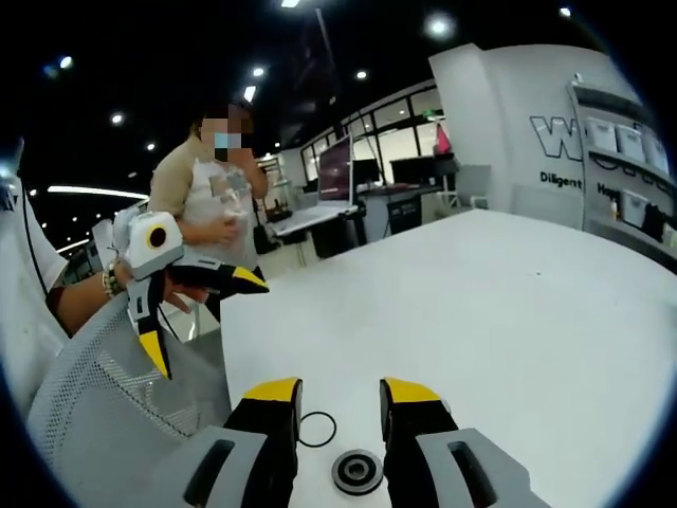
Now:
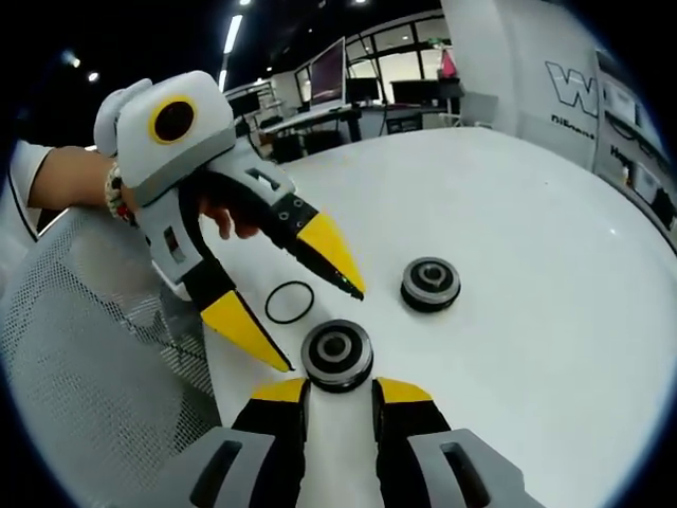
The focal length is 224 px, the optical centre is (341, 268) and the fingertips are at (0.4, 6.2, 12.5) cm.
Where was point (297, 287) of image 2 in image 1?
[322, 417]
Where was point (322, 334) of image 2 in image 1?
[347, 461]
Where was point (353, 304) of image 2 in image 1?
[368, 433]
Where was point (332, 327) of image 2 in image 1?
[355, 455]
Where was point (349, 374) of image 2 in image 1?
[367, 487]
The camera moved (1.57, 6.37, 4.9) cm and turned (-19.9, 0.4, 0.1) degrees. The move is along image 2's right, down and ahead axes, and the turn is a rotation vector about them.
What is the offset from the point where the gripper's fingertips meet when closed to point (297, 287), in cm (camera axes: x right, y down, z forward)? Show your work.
Same point in image 1: (322, 417)
Lens distortion: too large to triangulate
Estimated depth ~ 19.1 cm
Right of the camera = (x - centre x) * depth / focal length = (297 - 341) * 19.1 / 224 = -3.8 cm
Down from the camera = (y - centre y) * depth / focal length = (287 - 268) * 19.1 / 224 = 1.6 cm
Offset = (right, down, depth) - fingertips = (-3.8, 1.6, 19.1) - (0.4, 6.2, 12.5) = (-4.2, -4.6, 6.6) cm
Is that point where the fingertips would close? no
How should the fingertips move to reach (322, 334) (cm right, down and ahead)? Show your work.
Same point in image 1: (347, 461)
Lens distortion: too large to triangulate
Estimated depth ~ 13.1 cm
Right of the camera = (x - centre x) * depth / focal length = (322 - 341) * 13.1 / 224 = -1.1 cm
Down from the camera = (y - centre y) * depth / focal length = (334 - 268) * 13.1 / 224 = 3.9 cm
Offset = (right, down, depth) - fingertips = (-1.1, 3.9, 13.1) - (0.4, 6.2, 12.5) = (-1.5, -2.3, 0.6) cm
Is that point where the fingertips would close? no
